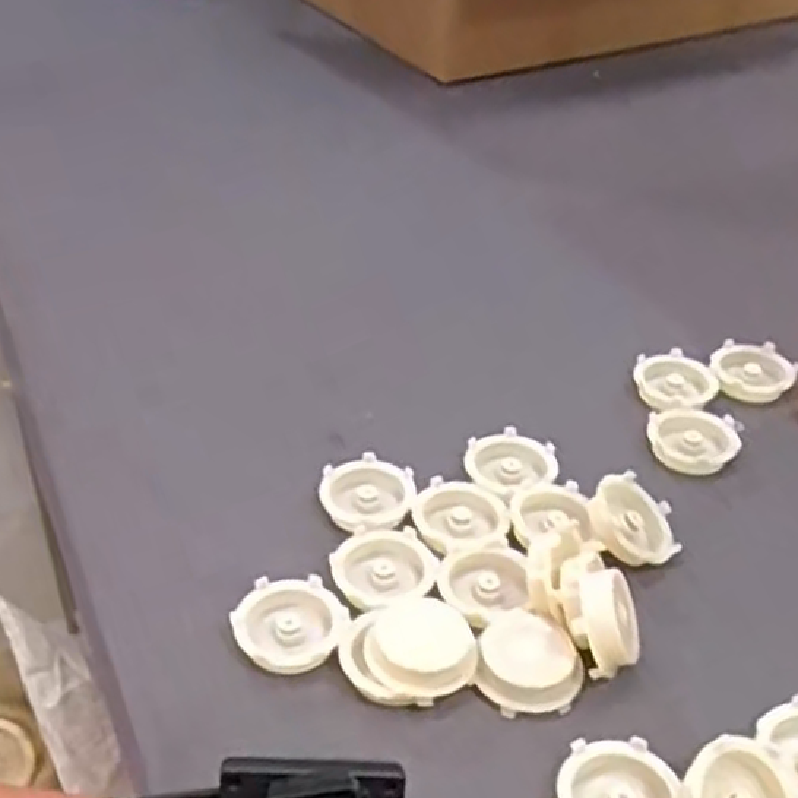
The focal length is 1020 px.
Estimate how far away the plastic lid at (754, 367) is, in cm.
75.2
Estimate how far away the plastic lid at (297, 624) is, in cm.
54.9
